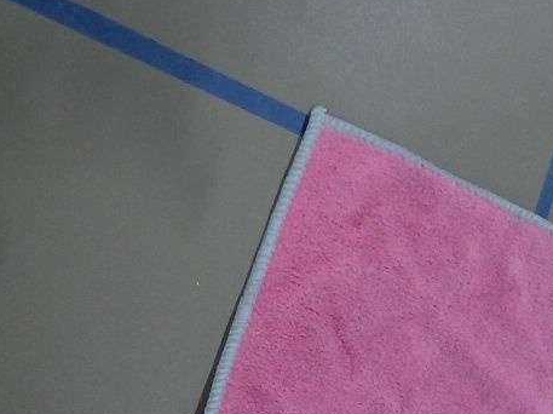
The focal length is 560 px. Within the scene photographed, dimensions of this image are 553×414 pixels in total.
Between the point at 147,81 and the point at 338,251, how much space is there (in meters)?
0.12

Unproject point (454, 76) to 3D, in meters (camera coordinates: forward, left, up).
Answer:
(0.288, -0.090, 0.066)

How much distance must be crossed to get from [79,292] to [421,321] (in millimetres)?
166

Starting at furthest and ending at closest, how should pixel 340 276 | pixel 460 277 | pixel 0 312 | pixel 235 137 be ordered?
pixel 460 277
pixel 340 276
pixel 235 137
pixel 0 312

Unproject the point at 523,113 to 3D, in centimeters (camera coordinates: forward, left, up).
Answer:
(30.6, -13.2, 5.0)

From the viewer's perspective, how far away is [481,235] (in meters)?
0.30

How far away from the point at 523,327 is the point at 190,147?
0.21 m

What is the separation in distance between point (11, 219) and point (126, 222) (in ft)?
0.14

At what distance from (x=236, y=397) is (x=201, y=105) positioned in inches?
5.13

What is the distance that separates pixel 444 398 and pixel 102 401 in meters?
0.17

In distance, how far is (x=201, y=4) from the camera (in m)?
0.24

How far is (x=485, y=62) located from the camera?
0.968 feet

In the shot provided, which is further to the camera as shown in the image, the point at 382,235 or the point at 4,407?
the point at 382,235

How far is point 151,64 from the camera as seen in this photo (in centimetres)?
23.1

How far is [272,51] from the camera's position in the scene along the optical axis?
0.25 m

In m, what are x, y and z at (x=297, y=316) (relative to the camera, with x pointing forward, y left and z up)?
(0.261, -0.009, -0.051)

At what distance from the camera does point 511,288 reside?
306mm

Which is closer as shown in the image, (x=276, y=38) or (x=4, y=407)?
(x=4, y=407)

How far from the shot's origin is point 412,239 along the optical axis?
0.28 meters

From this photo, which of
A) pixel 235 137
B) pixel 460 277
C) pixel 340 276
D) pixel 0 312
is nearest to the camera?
pixel 0 312

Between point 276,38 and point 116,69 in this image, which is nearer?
point 116,69

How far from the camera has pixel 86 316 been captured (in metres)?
0.23

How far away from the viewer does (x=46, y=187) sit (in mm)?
218
